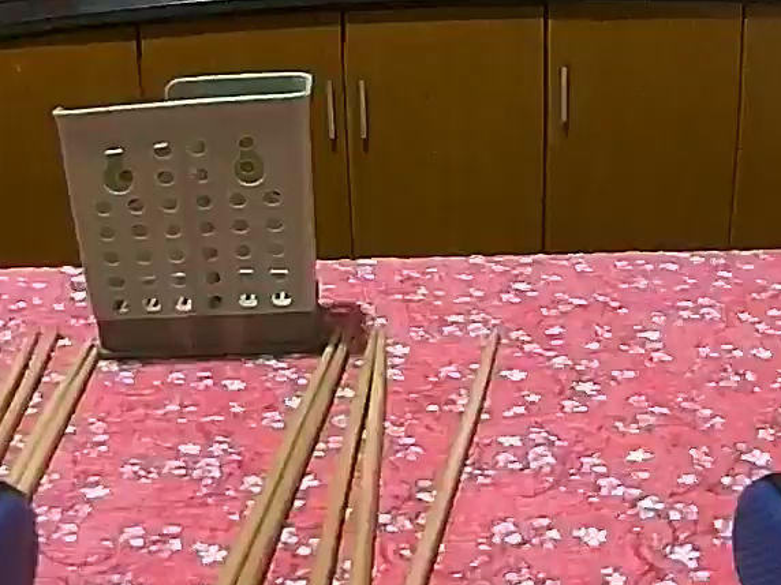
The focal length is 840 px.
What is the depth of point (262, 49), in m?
1.50
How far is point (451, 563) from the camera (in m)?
0.30
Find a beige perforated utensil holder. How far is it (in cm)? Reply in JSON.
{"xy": [191, 206], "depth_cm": 42.9}
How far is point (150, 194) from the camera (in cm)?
42.4
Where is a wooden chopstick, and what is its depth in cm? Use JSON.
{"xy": [458, 452], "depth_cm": 35.7}
